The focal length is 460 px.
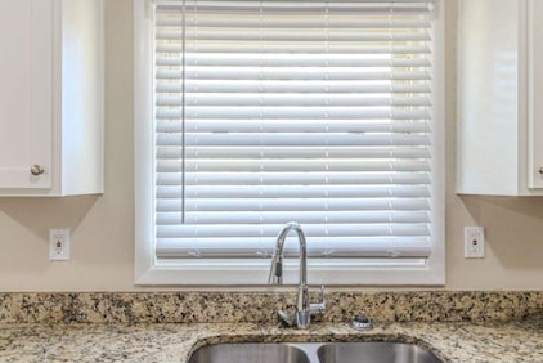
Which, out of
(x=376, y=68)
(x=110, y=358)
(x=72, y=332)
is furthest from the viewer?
(x=376, y=68)

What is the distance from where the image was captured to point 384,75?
176cm

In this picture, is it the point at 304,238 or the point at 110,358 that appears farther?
the point at 304,238

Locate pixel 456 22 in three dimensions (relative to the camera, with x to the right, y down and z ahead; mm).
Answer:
(695, -599, 1804)

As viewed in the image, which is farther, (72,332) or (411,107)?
(411,107)

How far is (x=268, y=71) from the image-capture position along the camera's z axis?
5.69ft

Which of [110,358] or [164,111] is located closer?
[110,358]

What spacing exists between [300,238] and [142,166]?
643mm

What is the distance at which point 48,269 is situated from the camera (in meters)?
1.64

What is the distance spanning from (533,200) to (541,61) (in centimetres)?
59

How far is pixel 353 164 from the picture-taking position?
5.74ft

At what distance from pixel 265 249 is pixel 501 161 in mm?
841

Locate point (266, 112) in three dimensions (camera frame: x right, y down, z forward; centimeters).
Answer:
(-2, -26, 173)

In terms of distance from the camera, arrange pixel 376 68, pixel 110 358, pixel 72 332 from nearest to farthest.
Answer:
pixel 110 358, pixel 72 332, pixel 376 68

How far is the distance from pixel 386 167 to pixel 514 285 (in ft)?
2.14

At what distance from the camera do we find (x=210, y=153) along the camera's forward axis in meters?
1.71

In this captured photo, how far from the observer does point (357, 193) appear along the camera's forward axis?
1.75 meters

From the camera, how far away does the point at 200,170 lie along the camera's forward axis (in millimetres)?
1707

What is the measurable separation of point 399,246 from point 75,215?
1217 mm

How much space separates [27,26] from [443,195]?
1.50 meters

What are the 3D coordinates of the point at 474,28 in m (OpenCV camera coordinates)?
(0.71, -0.53, 1.68)

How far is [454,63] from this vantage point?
70.9 inches

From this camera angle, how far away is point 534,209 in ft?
5.85
